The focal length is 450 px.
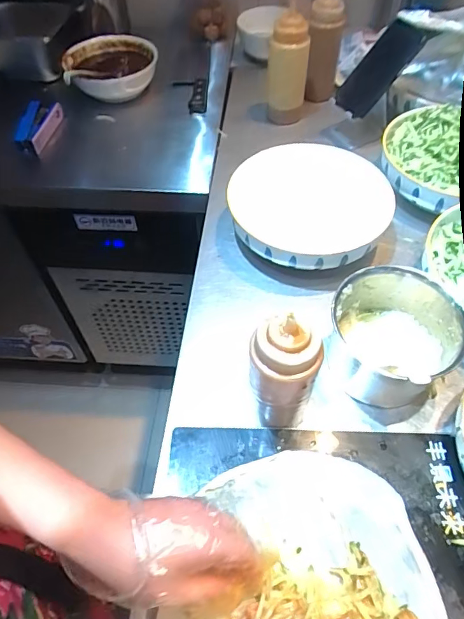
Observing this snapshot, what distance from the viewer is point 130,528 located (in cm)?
32.0

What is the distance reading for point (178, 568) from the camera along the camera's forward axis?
12.48 inches

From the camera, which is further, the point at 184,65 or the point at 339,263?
the point at 184,65

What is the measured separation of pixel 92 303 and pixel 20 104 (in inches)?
16.54

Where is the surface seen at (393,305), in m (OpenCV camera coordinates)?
(0.199, -0.005, 0.554)

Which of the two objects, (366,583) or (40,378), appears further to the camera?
(40,378)

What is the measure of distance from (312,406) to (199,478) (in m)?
0.170

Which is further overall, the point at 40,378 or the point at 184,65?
the point at 40,378

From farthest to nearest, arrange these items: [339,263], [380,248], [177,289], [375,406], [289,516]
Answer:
[177,289] → [380,248] → [339,263] → [375,406] → [289,516]

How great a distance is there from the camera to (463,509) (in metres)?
0.428

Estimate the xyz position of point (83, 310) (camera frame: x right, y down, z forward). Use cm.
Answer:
(-34.8, 0.2, 105.2)

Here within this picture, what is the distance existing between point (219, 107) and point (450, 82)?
15.88 inches

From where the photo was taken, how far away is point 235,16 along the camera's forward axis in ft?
3.488

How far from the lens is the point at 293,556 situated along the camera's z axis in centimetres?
39.6

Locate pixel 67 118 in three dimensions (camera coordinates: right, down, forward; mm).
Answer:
(-309, -358, 849)

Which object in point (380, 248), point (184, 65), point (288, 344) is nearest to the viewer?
point (288, 344)

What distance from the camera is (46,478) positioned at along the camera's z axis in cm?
32.7

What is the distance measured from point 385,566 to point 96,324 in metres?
0.868

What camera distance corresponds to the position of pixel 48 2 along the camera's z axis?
0.939 meters

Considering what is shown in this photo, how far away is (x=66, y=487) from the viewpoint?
0.329m

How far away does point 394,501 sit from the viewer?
42.9 centimetres

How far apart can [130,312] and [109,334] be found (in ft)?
0.417

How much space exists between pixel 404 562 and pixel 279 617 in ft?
0.411
